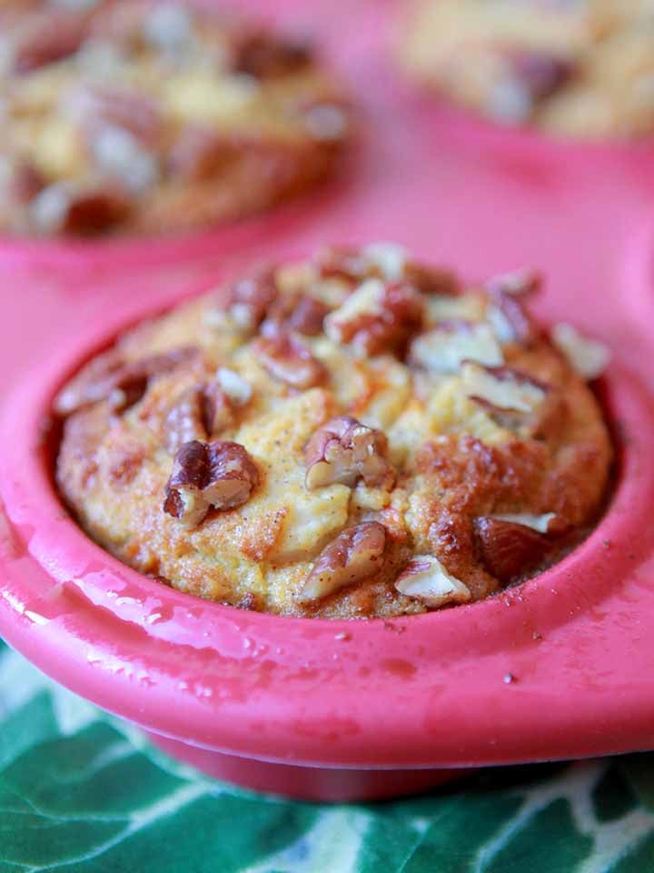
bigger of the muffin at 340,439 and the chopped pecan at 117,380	The muffin.
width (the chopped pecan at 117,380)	0.8cm.
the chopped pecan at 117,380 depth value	19.9cm.
